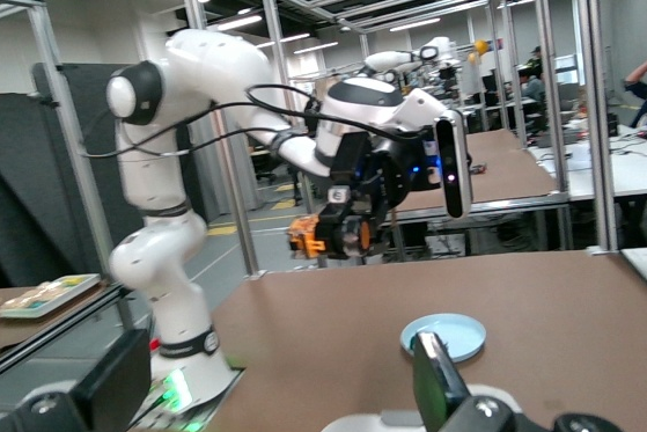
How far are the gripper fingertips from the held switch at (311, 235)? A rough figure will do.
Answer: I'd put it at 33 centimeters.
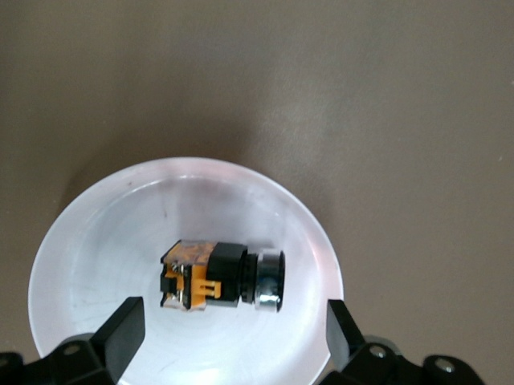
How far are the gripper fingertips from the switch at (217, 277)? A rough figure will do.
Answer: I'd put it at 2 centimeters.
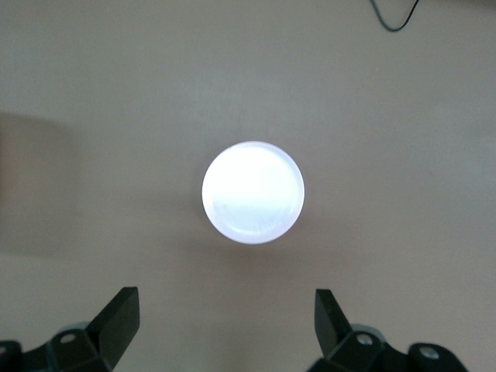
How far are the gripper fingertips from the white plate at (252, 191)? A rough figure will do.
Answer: I'd put it at 39 centimeters.
